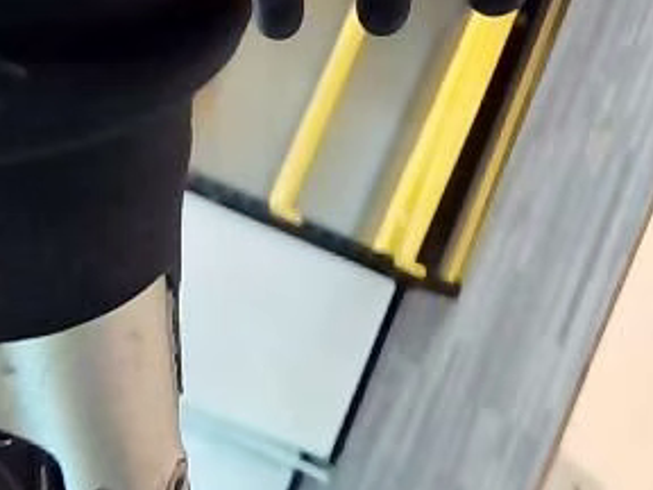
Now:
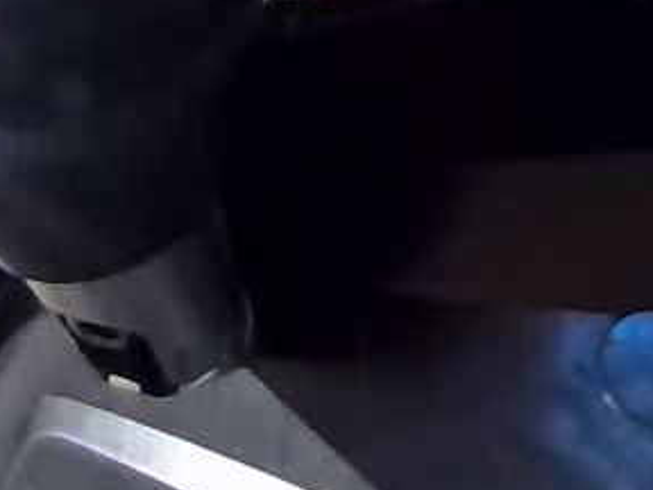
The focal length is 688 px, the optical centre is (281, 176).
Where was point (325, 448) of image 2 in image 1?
out of view
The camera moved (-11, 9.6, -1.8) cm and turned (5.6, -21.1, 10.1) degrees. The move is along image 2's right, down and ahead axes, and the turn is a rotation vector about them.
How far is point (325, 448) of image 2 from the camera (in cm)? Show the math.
Same point in image 1: out of view, so can't triangulate
Depth by eye ≈ 10.7 cm
